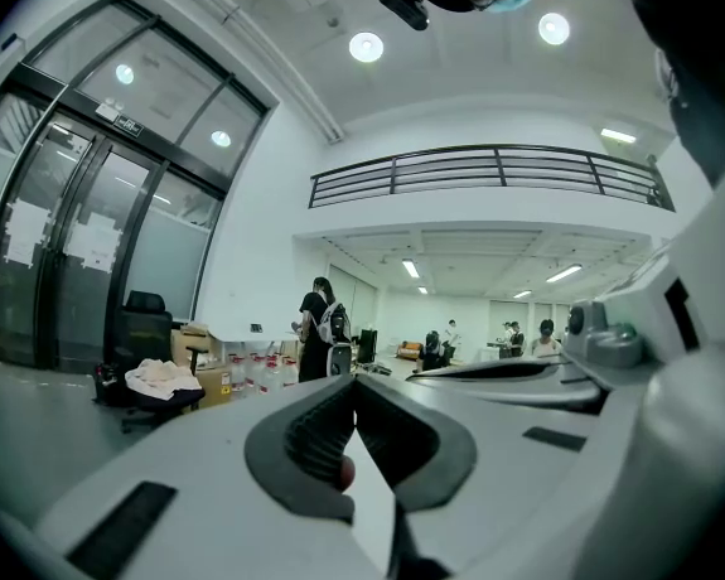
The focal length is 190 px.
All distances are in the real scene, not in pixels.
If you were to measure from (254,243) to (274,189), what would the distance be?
3.105 feet

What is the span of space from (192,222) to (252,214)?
812 millimetres

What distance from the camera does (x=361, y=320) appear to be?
6088 millimetres

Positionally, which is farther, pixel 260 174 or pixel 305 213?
pixel 305 213

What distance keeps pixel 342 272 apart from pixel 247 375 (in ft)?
11.20

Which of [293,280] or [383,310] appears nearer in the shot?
[293,280]

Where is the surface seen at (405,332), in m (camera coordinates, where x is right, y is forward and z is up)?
(1.588, 6.900, -1.570)

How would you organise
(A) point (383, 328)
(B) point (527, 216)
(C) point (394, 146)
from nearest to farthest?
(B) point (527, 216), (C) point (394, 146), (A) point (383, 328)

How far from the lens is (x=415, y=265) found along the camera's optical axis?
3608mm

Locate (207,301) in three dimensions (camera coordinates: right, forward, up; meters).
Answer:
(-1.824, 1.856, -0.157)

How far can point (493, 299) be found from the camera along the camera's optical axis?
243.51 inches

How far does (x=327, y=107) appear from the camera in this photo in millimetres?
2711

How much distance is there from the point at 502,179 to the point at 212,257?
3744mm

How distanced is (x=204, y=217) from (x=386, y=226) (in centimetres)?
238.4

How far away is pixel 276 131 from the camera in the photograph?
7.782 feet

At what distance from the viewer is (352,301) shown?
5528mm

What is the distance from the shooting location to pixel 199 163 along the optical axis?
5.326 ft

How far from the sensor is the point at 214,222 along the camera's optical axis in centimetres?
205.2

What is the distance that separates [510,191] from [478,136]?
48.35 inches

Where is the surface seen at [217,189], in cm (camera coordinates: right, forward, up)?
(-192.7, 195.4, 133.1)

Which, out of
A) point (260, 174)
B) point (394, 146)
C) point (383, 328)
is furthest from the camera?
point (383, 328)

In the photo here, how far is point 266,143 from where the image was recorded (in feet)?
7.45

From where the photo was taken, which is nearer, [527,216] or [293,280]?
[527,216]
